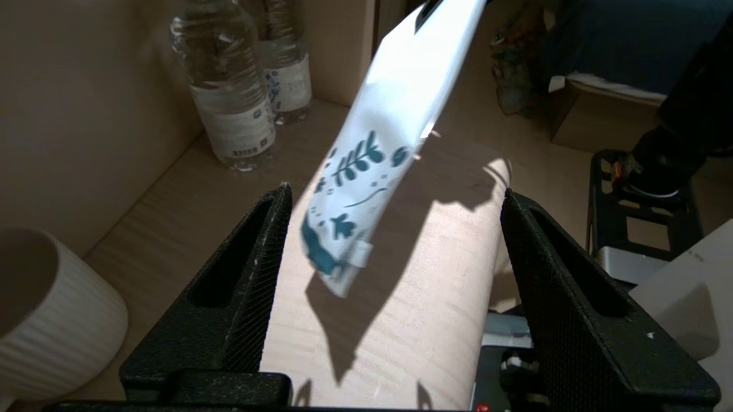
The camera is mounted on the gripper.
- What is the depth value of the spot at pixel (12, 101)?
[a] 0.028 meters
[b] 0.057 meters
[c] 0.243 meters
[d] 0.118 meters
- [c] 0.243 meters
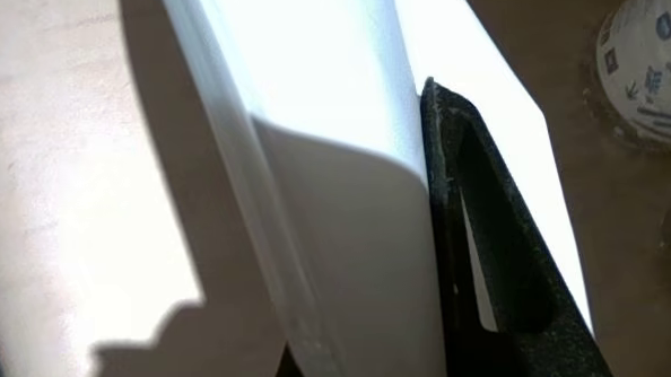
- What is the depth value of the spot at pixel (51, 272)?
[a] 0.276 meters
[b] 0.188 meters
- [a] 0.276 meters
